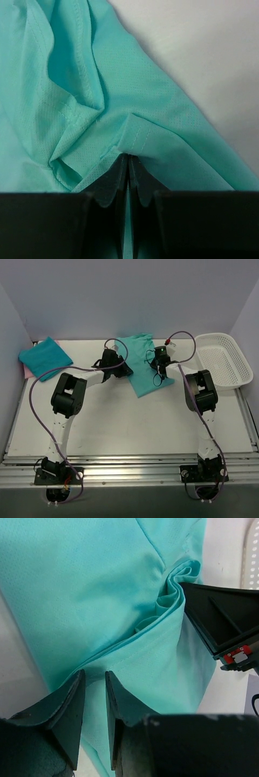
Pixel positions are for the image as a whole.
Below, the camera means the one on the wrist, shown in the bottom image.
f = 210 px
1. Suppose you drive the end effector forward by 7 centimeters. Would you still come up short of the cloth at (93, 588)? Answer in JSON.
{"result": false}
